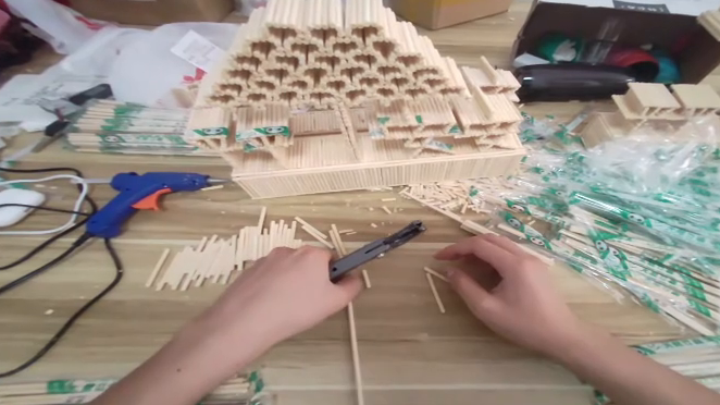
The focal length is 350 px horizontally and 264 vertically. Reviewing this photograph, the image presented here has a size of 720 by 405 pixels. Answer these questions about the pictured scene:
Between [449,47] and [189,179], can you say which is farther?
[449,47]

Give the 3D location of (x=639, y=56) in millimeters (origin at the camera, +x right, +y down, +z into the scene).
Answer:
(468, -324, 503)

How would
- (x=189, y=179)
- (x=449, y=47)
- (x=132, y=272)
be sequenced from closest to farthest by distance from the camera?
(x=132, y=272) < (x=189, y=179) < (x=449, y=47)

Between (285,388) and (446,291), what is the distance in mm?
175

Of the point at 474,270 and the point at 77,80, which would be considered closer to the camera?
the point at 474,270

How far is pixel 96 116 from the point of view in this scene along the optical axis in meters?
0.524

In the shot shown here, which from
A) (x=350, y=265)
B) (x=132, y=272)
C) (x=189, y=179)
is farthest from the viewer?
(x=189, y=179)

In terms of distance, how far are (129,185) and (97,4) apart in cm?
62.8

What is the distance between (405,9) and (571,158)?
0.603 m

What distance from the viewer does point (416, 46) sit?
0.778ft

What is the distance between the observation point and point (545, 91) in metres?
0.563

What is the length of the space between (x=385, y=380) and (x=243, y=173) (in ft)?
0.976

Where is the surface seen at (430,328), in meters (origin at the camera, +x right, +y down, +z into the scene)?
(0.068, 0.156, 0.323)

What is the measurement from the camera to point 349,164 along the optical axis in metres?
0.390

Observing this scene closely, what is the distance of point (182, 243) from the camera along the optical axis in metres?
0.417

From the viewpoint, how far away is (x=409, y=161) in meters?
0.380

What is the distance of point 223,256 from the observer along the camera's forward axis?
0.394 meters

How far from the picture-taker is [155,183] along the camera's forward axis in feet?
1.480

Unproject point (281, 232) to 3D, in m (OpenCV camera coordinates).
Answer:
(-0.084, 0.044, 0.409)

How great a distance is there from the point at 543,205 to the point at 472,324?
0.661 feet

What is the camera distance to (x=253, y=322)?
256 millimetres

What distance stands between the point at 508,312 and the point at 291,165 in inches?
11.29

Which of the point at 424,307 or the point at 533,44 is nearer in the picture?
the point at 424,307
